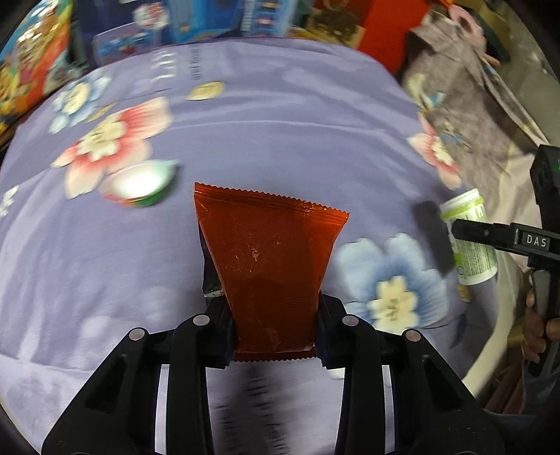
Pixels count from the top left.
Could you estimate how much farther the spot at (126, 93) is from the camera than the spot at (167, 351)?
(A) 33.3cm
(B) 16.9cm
B
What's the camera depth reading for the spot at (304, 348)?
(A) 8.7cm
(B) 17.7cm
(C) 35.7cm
A
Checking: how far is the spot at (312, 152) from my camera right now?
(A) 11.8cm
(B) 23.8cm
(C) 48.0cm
B
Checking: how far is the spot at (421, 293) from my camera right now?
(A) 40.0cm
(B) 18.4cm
B
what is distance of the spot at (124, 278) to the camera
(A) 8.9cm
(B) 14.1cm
B
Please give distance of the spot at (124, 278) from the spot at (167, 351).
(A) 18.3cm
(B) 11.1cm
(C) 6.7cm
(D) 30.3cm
B
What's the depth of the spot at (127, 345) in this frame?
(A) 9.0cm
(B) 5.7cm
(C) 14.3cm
B
